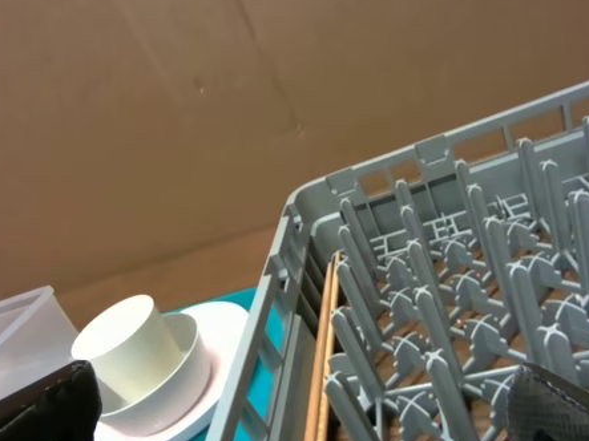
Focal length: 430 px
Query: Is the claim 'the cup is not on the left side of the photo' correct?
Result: no
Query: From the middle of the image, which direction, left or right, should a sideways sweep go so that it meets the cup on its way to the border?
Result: left
